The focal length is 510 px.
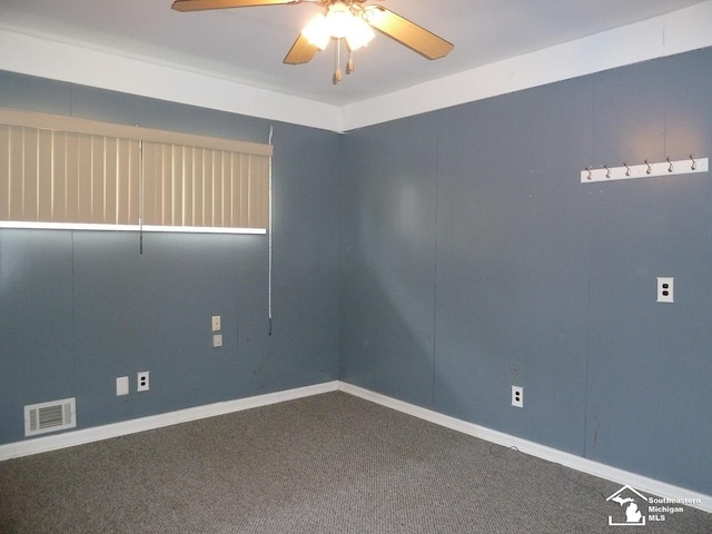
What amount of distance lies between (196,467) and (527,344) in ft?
7.21

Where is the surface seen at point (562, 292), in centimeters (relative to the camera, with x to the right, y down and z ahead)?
(128, 15, 313)

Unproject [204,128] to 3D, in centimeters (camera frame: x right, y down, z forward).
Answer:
(-115, -105, 382)

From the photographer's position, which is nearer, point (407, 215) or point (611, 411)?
point (611, 411)

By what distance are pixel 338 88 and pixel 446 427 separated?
2.79 meters

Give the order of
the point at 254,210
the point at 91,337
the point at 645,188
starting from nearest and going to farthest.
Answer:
the point at 645,188 → the point at 91,337 → the point at 254,210

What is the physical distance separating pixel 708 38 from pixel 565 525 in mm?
2513

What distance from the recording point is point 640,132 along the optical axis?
2.80 metres

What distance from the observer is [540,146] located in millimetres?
3236

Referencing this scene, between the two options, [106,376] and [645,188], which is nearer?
[645,188]

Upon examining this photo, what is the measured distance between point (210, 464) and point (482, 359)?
75.3 inches

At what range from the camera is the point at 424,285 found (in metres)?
3.95

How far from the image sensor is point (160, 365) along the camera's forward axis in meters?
3.66

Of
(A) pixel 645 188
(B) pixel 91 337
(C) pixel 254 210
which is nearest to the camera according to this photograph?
(A) pixel 645 188

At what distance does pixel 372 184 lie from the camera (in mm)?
4379

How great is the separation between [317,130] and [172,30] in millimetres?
1698

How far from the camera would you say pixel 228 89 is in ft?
12.9

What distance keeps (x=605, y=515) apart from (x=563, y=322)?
1.08m

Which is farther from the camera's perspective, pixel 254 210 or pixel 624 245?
pixel 254 210

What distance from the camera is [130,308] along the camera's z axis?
3518 millimetres

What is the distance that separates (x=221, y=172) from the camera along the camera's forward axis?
12.7 ft

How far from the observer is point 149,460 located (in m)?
3.09

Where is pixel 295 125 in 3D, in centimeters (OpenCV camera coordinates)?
(-52, -122, 435)
